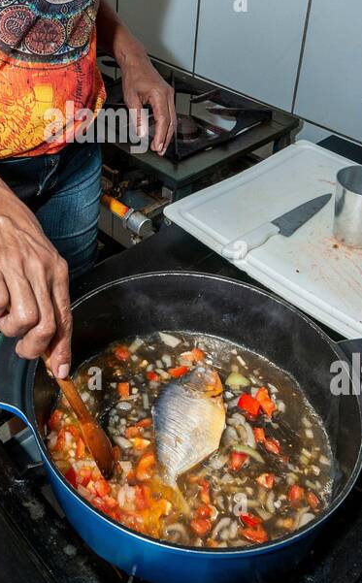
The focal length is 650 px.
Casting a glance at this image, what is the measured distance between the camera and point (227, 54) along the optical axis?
1.48m

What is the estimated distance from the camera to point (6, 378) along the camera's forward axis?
666mm

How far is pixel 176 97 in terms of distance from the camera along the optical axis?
4.98 ft

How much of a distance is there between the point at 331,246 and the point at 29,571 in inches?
23.9

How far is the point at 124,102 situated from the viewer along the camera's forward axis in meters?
1.25

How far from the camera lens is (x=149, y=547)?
54 centimetres

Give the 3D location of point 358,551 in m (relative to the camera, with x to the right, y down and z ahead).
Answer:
(0.16, 0.23, 0.67)

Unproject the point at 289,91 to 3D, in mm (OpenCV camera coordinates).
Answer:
(236, -436, 1404)

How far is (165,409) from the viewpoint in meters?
0.76

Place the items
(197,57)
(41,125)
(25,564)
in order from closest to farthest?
(25,564) < (41,125) < (197,57)

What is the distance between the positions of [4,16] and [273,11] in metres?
0.71

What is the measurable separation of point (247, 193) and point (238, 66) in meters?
0.53

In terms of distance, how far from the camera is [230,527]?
0.68 metres

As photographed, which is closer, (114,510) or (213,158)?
(114,510)

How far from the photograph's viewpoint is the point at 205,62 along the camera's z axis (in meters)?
1.54

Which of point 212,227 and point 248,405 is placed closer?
point 248,405

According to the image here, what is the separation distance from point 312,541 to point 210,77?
47.1 inches

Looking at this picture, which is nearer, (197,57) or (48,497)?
(48,497)

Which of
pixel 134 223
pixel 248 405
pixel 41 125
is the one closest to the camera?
pixel 248 405

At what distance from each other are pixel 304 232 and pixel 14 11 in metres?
0.54

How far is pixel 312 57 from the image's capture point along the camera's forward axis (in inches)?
52.1

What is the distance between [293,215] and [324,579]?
0.53 metres

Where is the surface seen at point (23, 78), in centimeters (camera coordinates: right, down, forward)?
(-23, -31, 89)
